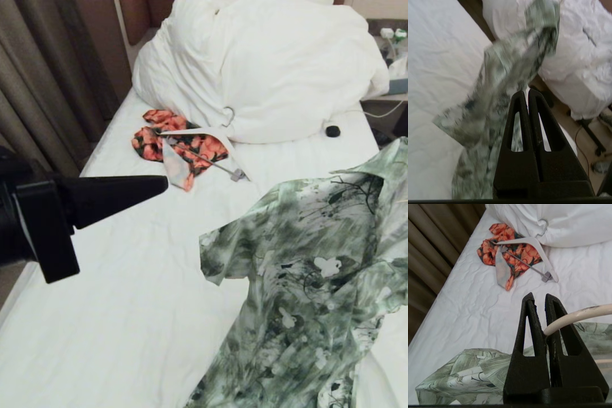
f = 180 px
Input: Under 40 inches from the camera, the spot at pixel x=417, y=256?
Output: No.
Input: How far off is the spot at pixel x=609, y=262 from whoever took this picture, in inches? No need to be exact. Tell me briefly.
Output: The camera is separated from the spot at pixel x=609, y=262 by 30 inches.
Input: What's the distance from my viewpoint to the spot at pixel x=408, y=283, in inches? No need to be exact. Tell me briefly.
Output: The spot at pixel x=408, y=283 has a depth from the camera of 67 inches.
